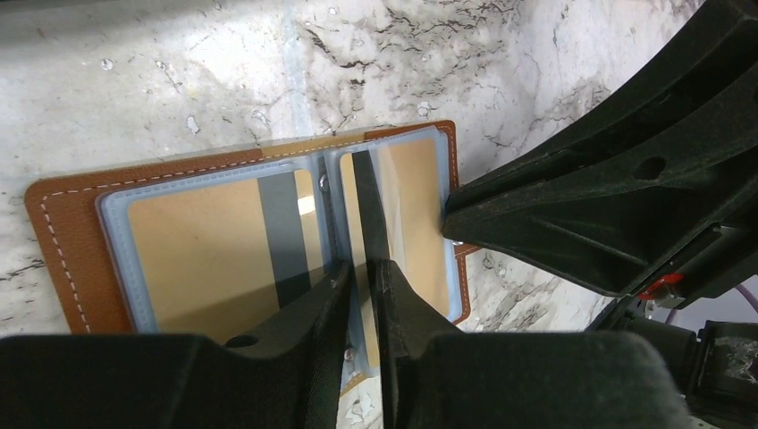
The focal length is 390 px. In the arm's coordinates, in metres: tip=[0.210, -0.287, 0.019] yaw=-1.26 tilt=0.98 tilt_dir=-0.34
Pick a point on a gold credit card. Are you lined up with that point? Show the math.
Gold credit card: at (197, 259)
Going straight down, the gripper lands at: (360, 266)
Gap right in the image ≈ -0.058 m
Gap up in the image ≈ 0.012 m
Image right, in the arm's axes = (cos(yaw), sin(yaw)) = (cos(-1.26), sin(-1.26)) = (0.306, -0.952)
Image up, in the arm's axes = (-sin(yaw), cos(yaw)) = (0.952, 0.306)
Move = gap right × image right + gap up × image up = -0.058 × (0.306, -0.952) + 0.012 × (0.952, 0.306) = (-0.006, 0.059) m
Goal = tip + move = (0.210, -0.287) + (-0.006, 0.059) = (0.204, -0.228) m
Distance to move = √((-0.006)² + 0.059²) = 0.059 m
Lined up (within 0.02 m)? 0.059 ≥ 0.02, so no
